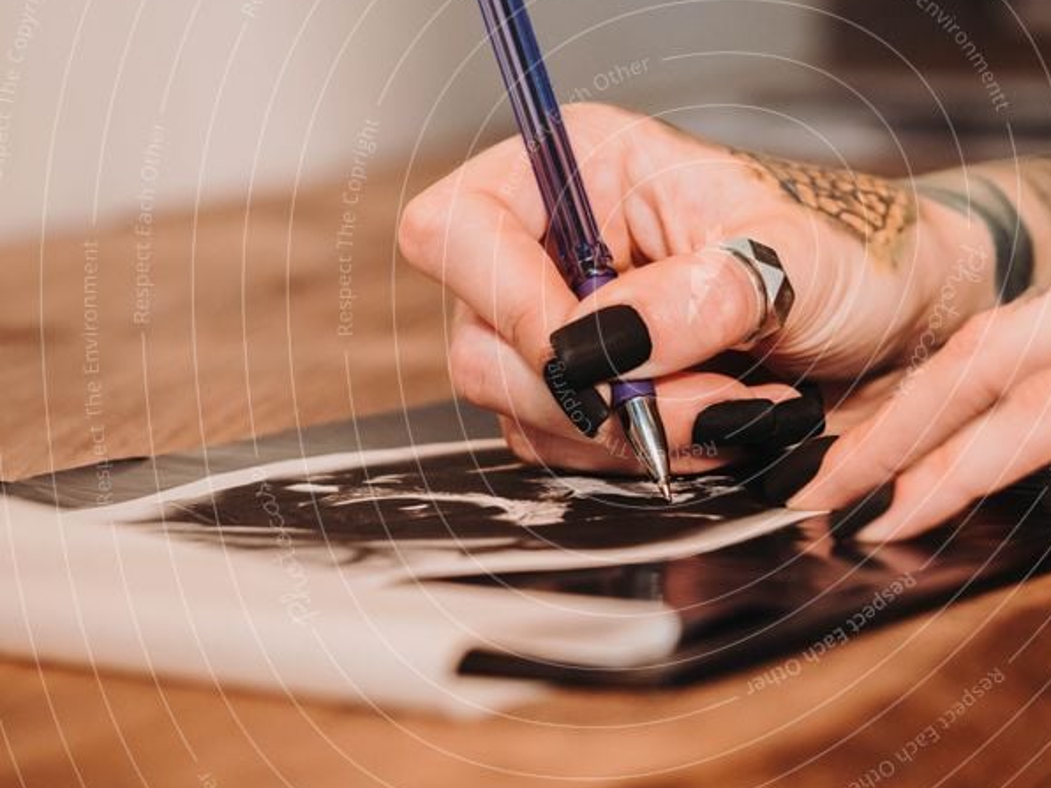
range to the silver ring seen at 764,284 - 524 mm.
the ballpoint pen seen at 547,141 z distance from camera - 521 mm.
the spot at pixel 55,110 camera distance - 566 mm.
range the spot at pixel 111,249 to the ballpoint pen seen at 547,141 - 143 mm.
the spot at pixel 85,196 depth from viewpoint - 578 mm.
further back: the spot at pixel 632,365 or the spot at pixel 111,249 - The spot at pixel 111,249.
straight-line distance the spot at pixel 85,196 to the silver ring seen at 764,284 - 168 mm.
